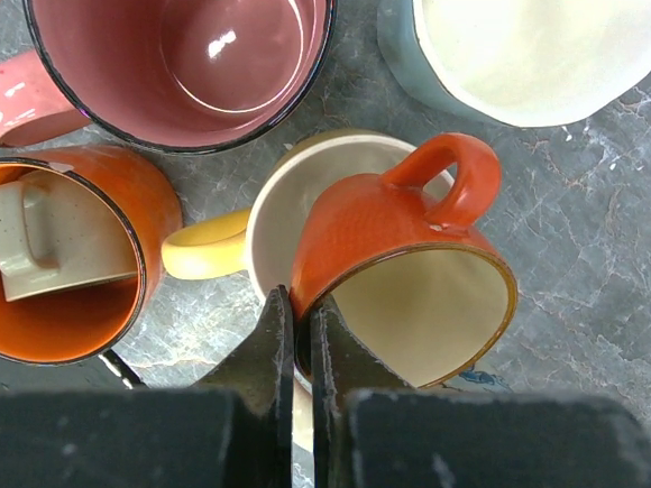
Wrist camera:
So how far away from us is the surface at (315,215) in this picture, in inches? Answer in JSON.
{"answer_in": 5.8}
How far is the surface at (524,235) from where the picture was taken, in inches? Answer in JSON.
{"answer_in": 11.1}
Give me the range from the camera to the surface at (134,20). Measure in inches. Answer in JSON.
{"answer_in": 7.7}
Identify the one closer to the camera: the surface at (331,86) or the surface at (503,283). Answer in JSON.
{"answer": "surface at (503,283)"}
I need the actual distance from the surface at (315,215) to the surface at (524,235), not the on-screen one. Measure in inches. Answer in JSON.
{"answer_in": 7.0}
